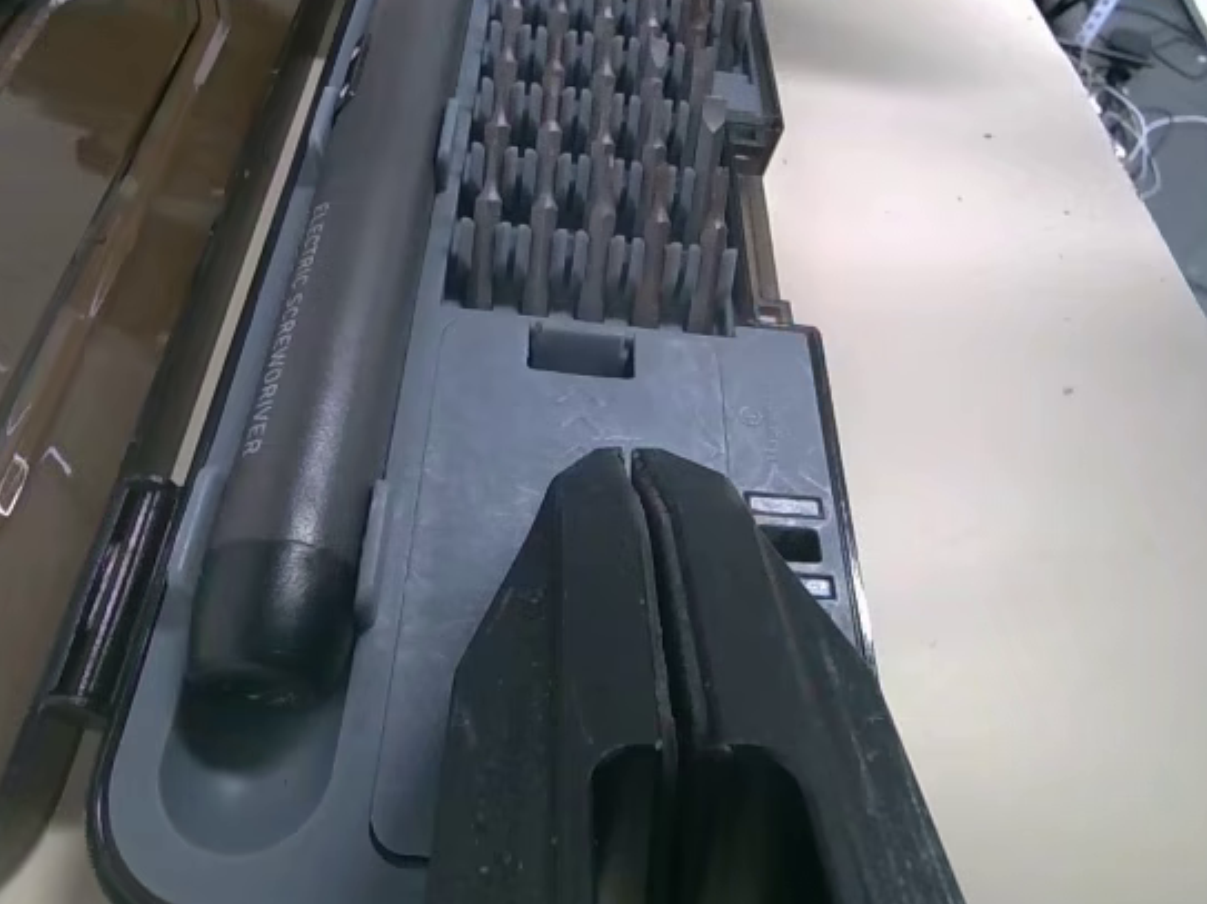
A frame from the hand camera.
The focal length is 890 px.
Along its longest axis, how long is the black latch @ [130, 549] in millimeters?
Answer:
28 millimetres
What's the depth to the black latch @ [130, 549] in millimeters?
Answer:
103 millimetres
